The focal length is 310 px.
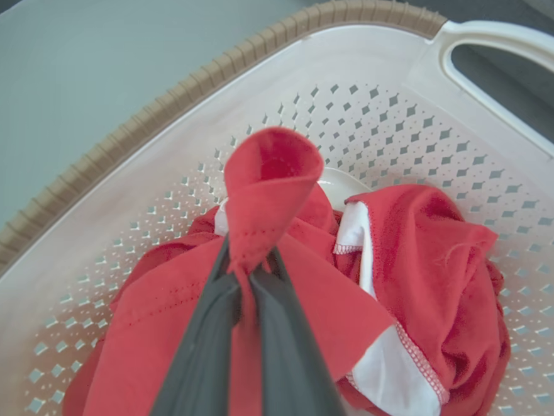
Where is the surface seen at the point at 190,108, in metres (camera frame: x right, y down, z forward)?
(-0.039, -0.045, 0.138)

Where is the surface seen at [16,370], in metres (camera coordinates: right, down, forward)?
(-0.115, 0.072, 0.116)

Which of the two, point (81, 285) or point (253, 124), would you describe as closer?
point (81, 285)

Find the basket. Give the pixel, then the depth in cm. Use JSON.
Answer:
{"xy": [156, 119], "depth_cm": 12.6}

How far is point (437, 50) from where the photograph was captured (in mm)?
160

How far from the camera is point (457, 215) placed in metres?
0.21

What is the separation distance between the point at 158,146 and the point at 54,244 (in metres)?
0.06

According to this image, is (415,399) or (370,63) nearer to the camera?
(415,399)

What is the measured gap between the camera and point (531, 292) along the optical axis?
7.09 inches

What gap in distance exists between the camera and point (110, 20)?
0.29 meters

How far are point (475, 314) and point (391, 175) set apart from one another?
0.355ft

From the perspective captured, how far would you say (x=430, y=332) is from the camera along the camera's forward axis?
0.476 ft

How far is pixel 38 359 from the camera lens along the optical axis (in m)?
0.13

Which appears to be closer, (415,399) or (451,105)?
(415,399)

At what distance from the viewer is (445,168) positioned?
0.20m

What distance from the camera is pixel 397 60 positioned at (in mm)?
171

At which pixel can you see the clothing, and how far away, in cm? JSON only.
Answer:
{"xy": [427, 254], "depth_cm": 17.5}

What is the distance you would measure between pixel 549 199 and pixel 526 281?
2.01 inches

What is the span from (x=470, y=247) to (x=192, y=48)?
0.930ft
